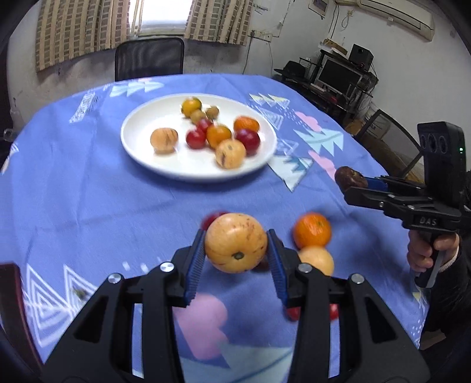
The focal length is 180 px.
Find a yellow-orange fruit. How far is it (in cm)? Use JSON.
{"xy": [235, 241], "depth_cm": 9.9}
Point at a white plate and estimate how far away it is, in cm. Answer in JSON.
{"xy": [138, 147], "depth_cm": 23.9}
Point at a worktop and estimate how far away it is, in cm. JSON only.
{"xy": [88, 182], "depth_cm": 18.7}
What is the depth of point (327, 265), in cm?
14.8
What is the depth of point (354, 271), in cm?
18.5
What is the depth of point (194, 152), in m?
0.27
